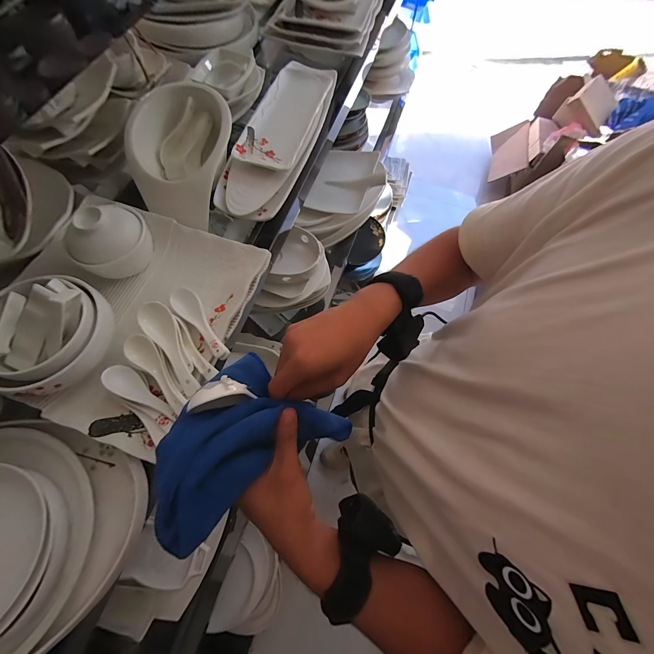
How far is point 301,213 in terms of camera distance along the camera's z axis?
0.942 meters

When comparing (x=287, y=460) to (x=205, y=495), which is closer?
(x=205, y=495)

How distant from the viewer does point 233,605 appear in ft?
3.093

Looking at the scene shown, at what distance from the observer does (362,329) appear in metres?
0.287

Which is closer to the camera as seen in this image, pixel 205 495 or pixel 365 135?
pixel 205 495

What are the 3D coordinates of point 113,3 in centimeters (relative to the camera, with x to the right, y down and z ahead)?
(-104.4, -158.3, 147.1)

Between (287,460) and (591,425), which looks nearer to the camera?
(591,425)

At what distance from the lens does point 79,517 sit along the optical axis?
35.8cm

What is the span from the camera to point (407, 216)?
180.4 cm

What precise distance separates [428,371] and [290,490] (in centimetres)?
17.5

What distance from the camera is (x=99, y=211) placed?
0.406m

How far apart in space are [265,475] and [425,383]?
17.9 cm

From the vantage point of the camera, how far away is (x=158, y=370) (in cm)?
38.3

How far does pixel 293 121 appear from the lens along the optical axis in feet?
2.059

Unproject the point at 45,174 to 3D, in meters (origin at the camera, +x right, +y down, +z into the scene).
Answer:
(-0.500, -0.271, 0.534)

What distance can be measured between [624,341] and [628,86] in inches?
101.84

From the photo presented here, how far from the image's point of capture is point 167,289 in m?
0.478

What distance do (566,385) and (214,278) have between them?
45.6cm

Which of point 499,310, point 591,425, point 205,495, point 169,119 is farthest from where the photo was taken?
point 169,119

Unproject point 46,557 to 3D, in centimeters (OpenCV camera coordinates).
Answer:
(-30.6, 25.2, 32.7)

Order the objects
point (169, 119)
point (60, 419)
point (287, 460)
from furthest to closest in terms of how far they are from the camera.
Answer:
point (169, 119) > point (60, 419) > point (287, 460)

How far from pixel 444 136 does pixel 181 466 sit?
2.797m

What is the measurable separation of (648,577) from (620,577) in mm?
12
